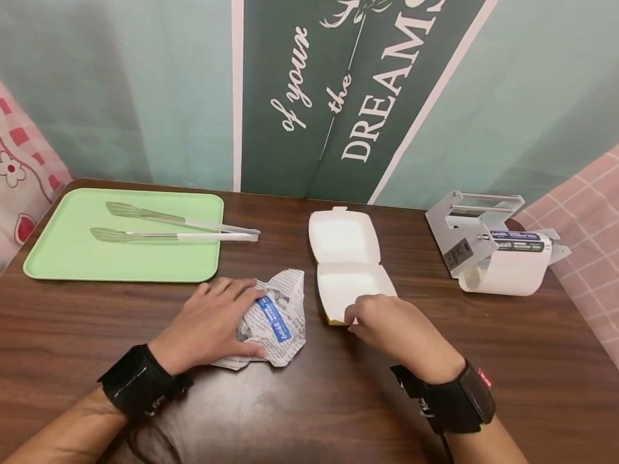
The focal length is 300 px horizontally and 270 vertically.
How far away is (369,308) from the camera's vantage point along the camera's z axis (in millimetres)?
373

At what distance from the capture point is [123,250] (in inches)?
18.13

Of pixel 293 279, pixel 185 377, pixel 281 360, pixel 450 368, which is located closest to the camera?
pixel 450 368

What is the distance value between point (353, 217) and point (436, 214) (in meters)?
0.192

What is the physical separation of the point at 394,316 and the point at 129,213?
477 millimetres

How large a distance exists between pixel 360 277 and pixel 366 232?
0.107m

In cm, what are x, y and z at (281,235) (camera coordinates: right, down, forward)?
(-5.5, 0.9, 58.5)

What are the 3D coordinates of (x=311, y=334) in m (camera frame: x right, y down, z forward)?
(0.003, 0.179, 0.471)

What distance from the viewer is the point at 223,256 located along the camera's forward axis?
0.528 metres

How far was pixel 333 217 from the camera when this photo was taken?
58.0 cm

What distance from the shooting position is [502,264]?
0.527 metres

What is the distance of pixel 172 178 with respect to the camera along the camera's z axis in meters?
0.597

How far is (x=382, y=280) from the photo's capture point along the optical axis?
20.64 inches

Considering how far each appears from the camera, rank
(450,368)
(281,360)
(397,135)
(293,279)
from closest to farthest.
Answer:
(450,368) → (281,360) → (293,279) → (397,135)

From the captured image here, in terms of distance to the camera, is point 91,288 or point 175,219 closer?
point 91,288

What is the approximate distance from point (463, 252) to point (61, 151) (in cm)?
77.6

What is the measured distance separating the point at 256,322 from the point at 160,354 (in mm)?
137

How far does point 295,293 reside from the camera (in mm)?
473

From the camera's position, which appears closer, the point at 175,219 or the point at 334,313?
the point at 334,313

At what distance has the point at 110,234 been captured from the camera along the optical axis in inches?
18.46

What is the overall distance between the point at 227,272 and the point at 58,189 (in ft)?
1.349

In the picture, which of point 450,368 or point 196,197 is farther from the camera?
point 196,197

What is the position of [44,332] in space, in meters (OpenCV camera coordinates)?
(-0.376, 0.160, 0.380)
